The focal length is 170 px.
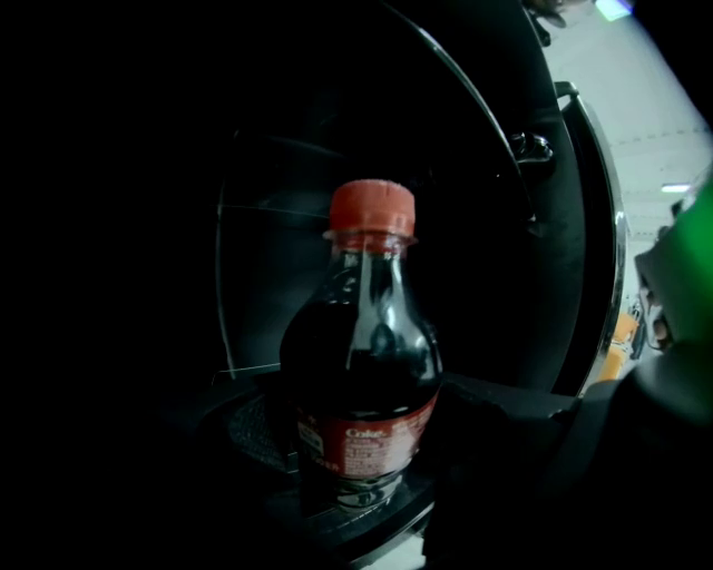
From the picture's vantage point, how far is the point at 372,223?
8.5cm

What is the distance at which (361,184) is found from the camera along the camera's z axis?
8.7cm

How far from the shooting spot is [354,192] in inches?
3.46
